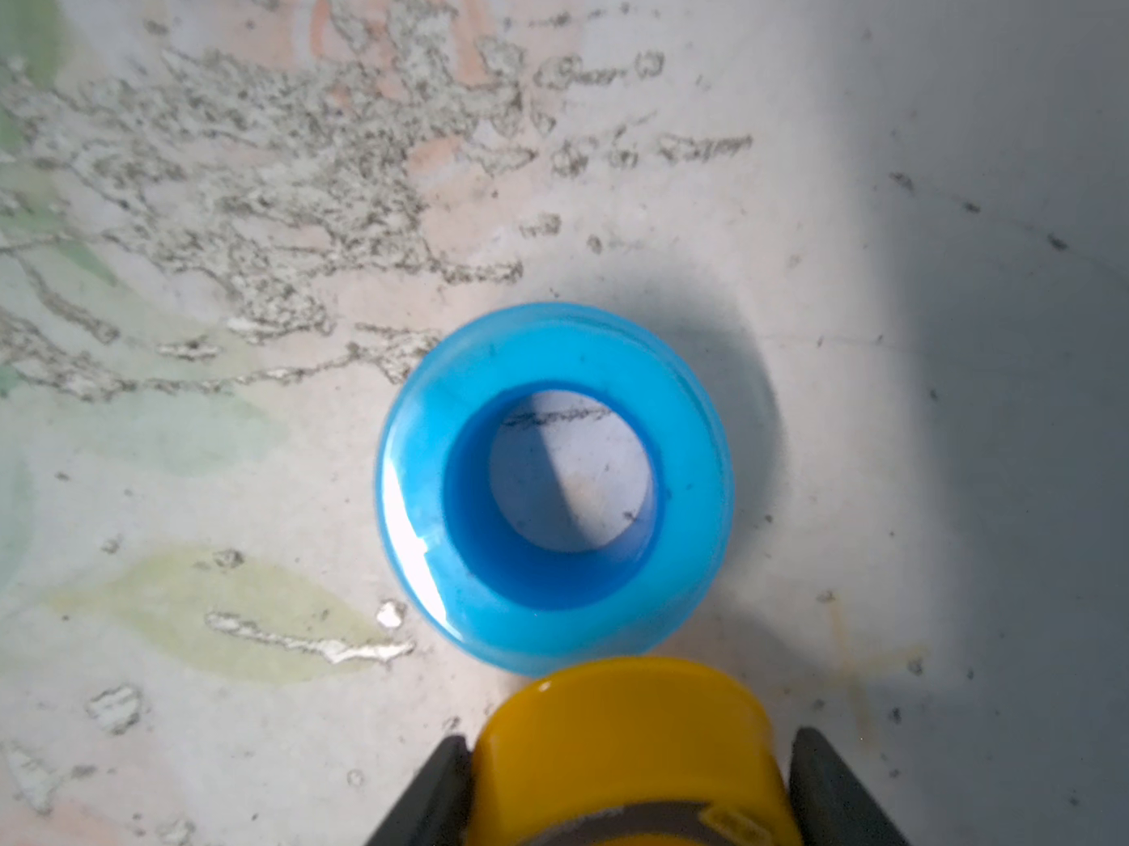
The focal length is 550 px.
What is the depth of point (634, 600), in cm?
8.8
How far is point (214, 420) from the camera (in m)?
0.10
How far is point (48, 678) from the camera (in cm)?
11.2
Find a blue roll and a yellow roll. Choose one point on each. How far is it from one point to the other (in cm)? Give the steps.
Blue roll: at (537, 609), depth ~ 8.8 cm
Yellow roll: at (677, 821), depth ~ 7.3 cm
Offset across the image ~ 3.0 cm
Depth offset = 8.8 - 7.3 = 1.5 cm
Total distance = sqrt(offset across the image**2 + depth offset**2) = sqrt(3.0**2 + 1.5**2) = 3.4 cm
